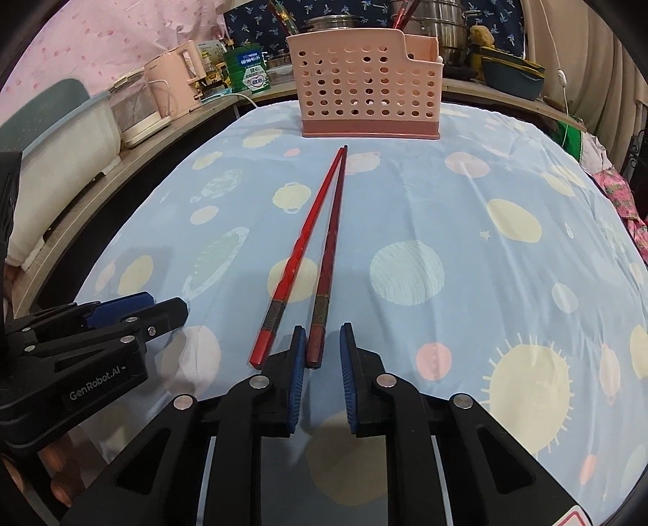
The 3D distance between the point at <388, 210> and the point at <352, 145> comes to 5.1 inches.
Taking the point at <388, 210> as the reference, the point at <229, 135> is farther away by 6.9 inches.
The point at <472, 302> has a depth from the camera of 4.9 inches.
